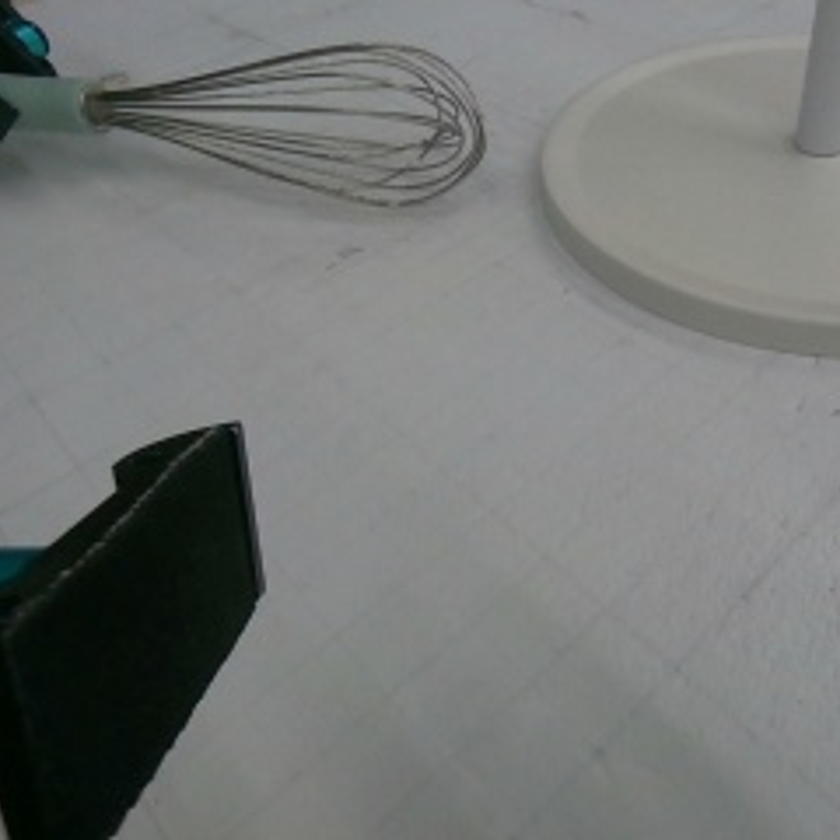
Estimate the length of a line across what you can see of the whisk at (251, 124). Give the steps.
Real size ≈ 19.2 cm
Endpoints: (19, 124), (481, 124)
Apparent size = 481 - 19 = 462 px
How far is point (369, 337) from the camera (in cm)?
24.2
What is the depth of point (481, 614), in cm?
17.3
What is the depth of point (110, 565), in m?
0.064
